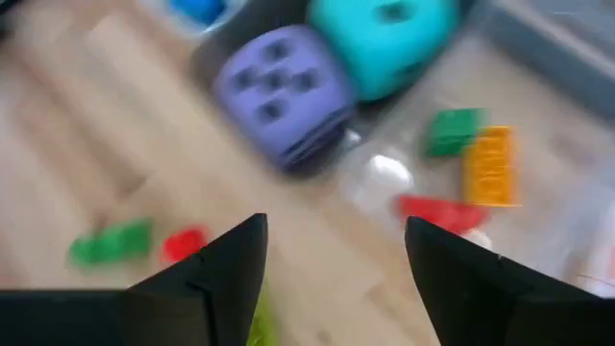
If a laser pointer's dot moved from the purple die at column 283, row 91 to the cyan die at column 385, row 35 on a screen displaying this picture, would it travel right or left?

right

Imagine showing someone this image flipped left-to-right; which object would they see farther left, the purple die at column 283, row 91 or the cyan die at column 385, row 35?

the cyan die

